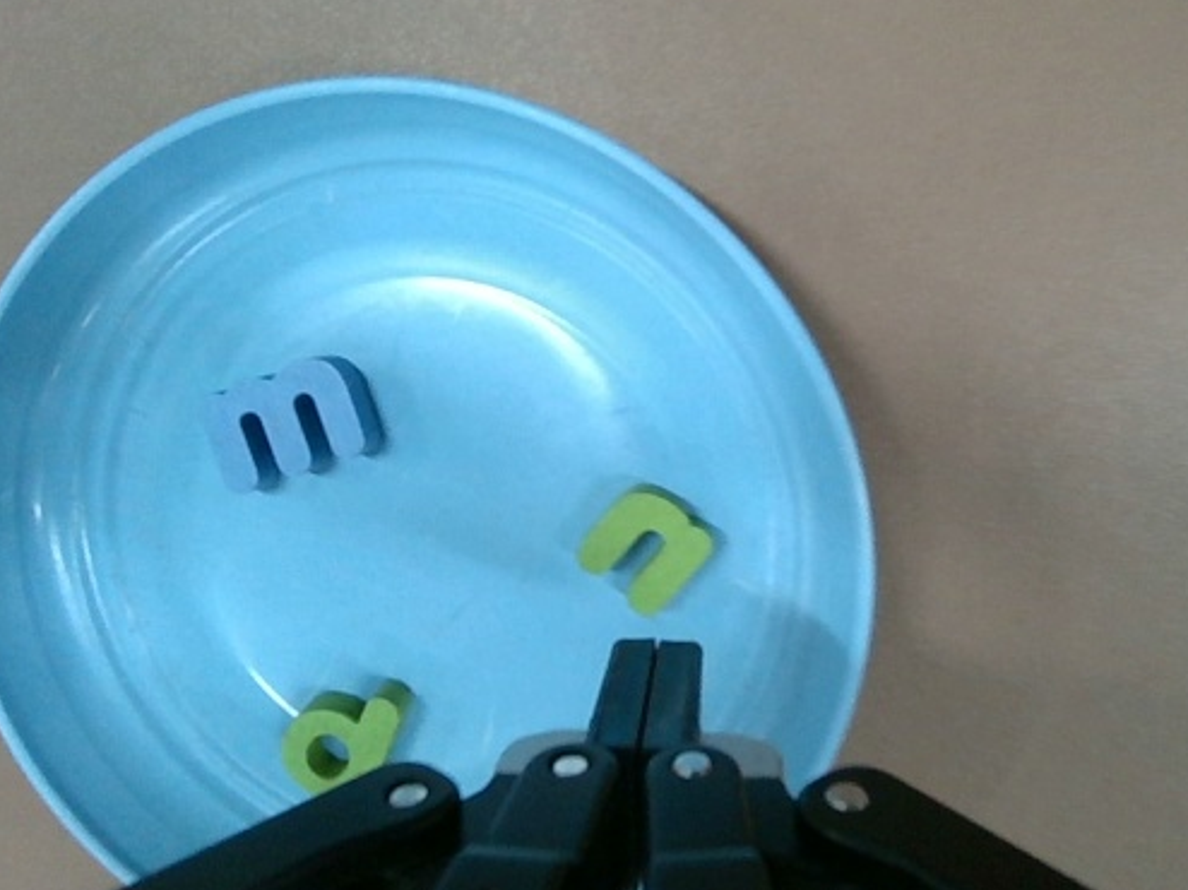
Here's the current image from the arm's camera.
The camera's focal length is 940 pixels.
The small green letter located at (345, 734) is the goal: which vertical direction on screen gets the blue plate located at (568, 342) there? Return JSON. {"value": "down"}
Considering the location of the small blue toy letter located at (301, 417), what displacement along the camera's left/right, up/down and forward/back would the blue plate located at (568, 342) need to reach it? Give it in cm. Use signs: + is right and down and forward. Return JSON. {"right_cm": -5.9, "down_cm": 1.6, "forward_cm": 0.1}
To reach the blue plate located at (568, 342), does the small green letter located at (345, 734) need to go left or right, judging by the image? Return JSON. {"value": "right"}
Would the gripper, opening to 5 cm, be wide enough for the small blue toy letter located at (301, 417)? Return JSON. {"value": true}
